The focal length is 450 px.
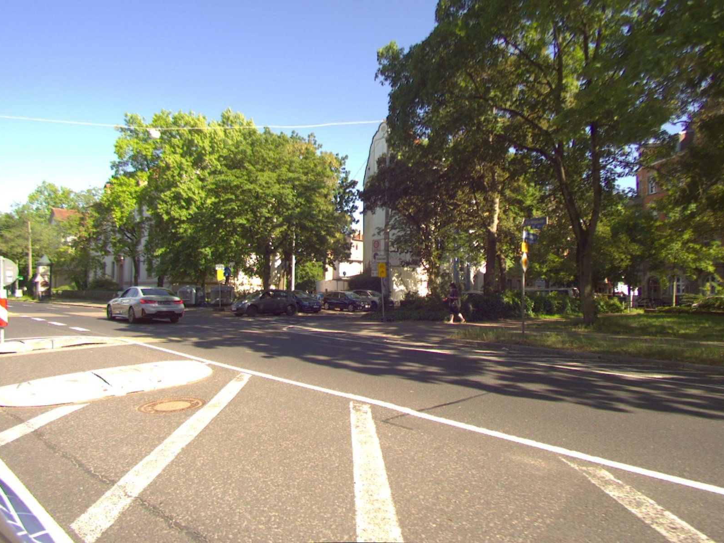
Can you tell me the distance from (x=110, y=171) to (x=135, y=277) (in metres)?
10.6

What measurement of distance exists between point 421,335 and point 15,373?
11066mm

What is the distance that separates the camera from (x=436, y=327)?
1804 centimetres

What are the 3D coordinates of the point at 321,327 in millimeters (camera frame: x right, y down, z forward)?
(-1745, 2316, 19139)

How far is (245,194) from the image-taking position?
26055 mm

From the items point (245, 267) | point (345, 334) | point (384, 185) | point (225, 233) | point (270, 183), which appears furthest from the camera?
point (245, 267)

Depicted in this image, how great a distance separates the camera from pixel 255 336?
14342mm

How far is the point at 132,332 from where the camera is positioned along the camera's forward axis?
14.5 meters

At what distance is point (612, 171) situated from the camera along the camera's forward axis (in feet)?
50.0

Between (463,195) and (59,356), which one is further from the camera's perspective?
(463,195)

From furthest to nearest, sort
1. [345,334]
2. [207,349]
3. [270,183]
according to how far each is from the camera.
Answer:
[270,183]
[345,334]
[207,349]

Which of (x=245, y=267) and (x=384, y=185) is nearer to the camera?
(x=384, y=185)

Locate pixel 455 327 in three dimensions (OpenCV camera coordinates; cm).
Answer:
(365, 213, 1761)

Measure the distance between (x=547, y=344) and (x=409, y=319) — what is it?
353 inches

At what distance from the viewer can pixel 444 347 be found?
12814 millimetres

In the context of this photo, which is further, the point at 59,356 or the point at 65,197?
the point at 65,197

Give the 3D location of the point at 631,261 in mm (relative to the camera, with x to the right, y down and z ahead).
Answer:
(22647, -789, 38115)

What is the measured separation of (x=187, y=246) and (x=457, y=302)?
25.6 m

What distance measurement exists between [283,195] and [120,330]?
40.1 feet

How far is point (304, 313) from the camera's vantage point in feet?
97.8

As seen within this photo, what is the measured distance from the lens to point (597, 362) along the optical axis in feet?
33.6

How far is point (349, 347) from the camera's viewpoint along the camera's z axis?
1204 cm

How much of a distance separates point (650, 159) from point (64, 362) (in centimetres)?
2007
